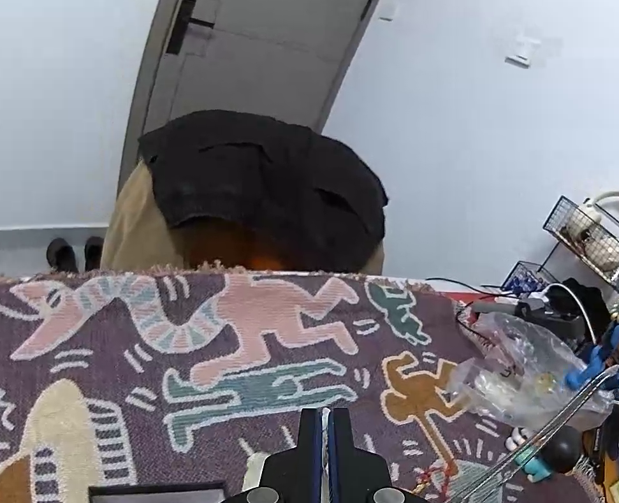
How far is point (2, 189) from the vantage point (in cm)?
124.7

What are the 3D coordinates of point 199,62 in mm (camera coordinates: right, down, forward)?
(-431, -760, 1387)

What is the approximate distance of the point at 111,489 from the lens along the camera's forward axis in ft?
0.680

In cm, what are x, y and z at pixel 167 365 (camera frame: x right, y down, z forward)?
(-14.8, 11.4, 37.7)

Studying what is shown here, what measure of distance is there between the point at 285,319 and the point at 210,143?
329 millimetres

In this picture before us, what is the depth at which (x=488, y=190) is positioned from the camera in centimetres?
107.2

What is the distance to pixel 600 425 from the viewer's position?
41.6 cm

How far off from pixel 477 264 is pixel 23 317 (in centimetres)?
111.1

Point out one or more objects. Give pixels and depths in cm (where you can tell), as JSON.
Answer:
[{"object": "thin silver chain", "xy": [560, 421]}, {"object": "purple patterned cloth", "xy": [76, 359], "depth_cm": 33.8}]

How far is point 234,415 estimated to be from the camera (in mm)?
354

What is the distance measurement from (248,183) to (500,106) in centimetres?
84.4

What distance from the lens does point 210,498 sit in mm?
236

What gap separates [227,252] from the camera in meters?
0.702

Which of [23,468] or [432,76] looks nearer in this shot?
[23,468]

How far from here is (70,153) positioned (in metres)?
1.343

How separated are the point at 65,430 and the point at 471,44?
1.415m

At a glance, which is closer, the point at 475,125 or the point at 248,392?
the point at 248,392

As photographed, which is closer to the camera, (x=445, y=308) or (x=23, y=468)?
(x=23, y=468)
